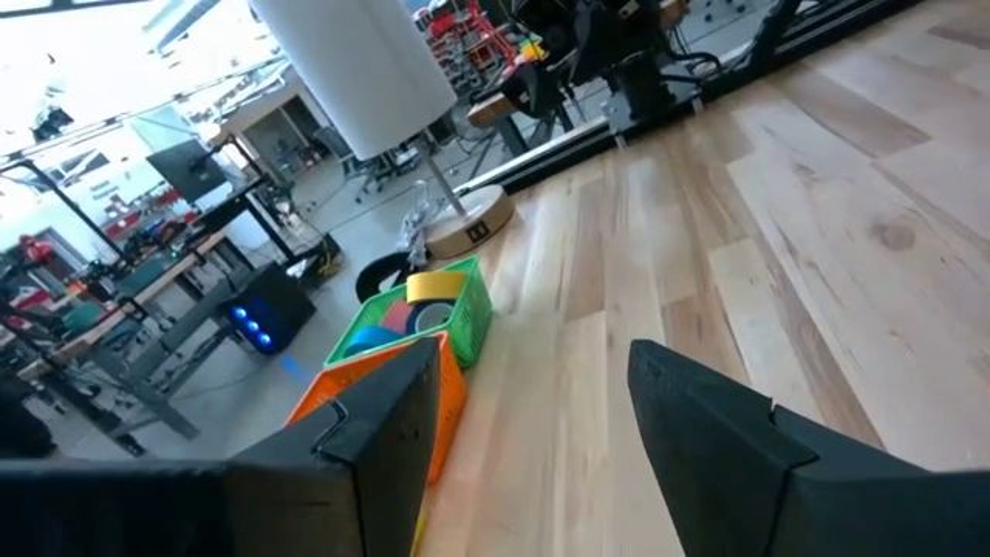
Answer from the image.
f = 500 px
Query: So is the green basket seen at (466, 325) left of the fingers, or right of them?
Result: left
Query: Robot, how far forward along the gripper's axis is the blue tape roll seen at (373, 334) from your fingertips? Answer in centimeters.
Result: 33.5
Query: hmm, the blue tape roll seen at (373, 334)... left of my hand or right?
Result: left
Query: How deep is the green basket relative to the fingertips, in the gripper's pointing direction? Answer in centimeters.
Result: 31.3
